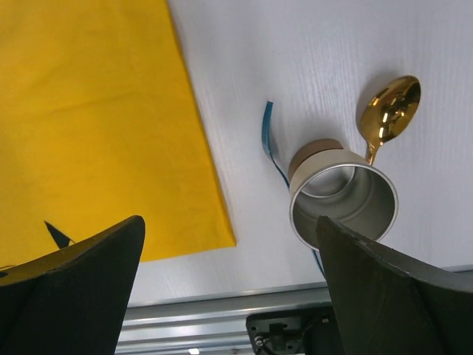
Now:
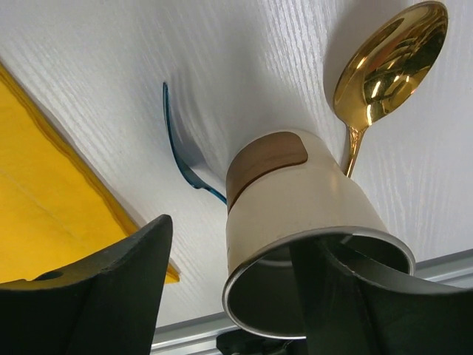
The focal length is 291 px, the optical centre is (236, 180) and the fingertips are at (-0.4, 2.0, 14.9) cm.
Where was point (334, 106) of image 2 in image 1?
[360, 128]
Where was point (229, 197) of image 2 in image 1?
[289, 175]
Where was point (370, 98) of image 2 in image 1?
[382, 122]
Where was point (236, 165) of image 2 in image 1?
[298, 154]
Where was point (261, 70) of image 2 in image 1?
[321, 104]
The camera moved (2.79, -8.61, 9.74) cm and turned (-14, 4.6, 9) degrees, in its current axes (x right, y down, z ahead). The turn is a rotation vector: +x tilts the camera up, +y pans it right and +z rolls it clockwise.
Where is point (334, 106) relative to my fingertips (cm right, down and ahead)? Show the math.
Same point in image 1: (360, 128)
Lens distortion: small
Without the rotation = (360, 128) rotated by (14, -4.6, -9) degrees = (327, 34)
Disparity in y = 34 - 106 = -72 px
Pixels from centre = 34 - 180 = -146 px
Depth = (focal length × move down - pixels from centre × move ahead) / disparity = (291 × (-8.61) - (-146) × 9.74) / (-72) = (-2505.51 - (-1422.04)) / (-72) = -1083.47 / (-72) = 15.0 cm
Right of the camera = (x - centre x) × depth / focal length = (334 - 236) × 15.0 / 291 = 5.1 cm
Down from the camera = (y - centre y) × depth / focal length = (106 - 180) × 15.0 / 291 = -3.8 cm
From the fingertips = (right, down, depth) - fingertips = (5.1, -3.8, 15.0) - (-0.4, 2.0, 14.9) = (5.5, -5.8, 0.1) cm
Between the fingers? no
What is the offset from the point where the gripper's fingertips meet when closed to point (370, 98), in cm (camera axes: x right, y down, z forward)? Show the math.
Same point in image 1: (382, 122)
Lens distortion: small
Without the rotation = (382, 122) rotated by (14, -4.6, -9) degrees = (349, 24)
Disparity in y = 24 - 98 = -74 px
Pixels from centre = 24 - 180 = -156 px
Depth = (focal length × move down - pixels from centre × move ahead) / disparity = (291 × (-8.61) - (-156) × 9.74) / (-74) = (-2505.51 - (-1519.44)) / (-74) = -986.07 / (-74) = 13.3 cm
Right of the camera = (x - centre x) × depth / focal length = (370 - 236) × 13.3 / 291 = 6.1 cm
Down from the camera = (y - centre y) × depth / focal length = (98 - 180) × 13.3 / 291 = -3.7 cm
From the fingertips = (right, down, depth) - fingertips = (6.1, -3.7, 13.3) - (-0.4, 2.0, 14.9) = (6.5, -5.7, -1.6) cm
Between the fingers? no
